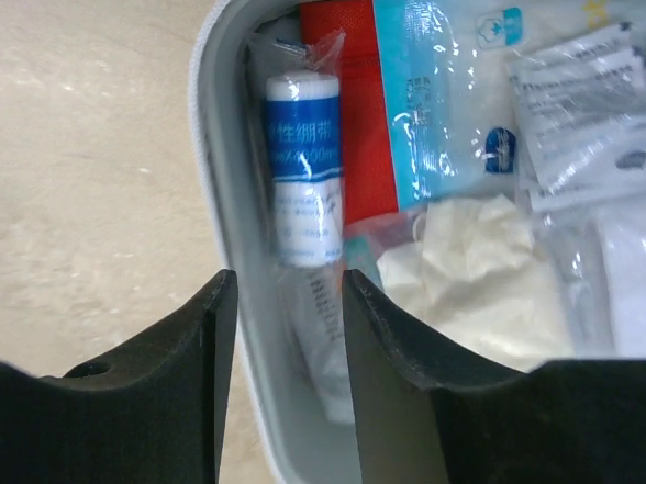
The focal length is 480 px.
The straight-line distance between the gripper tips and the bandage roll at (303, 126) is 2.6 in.
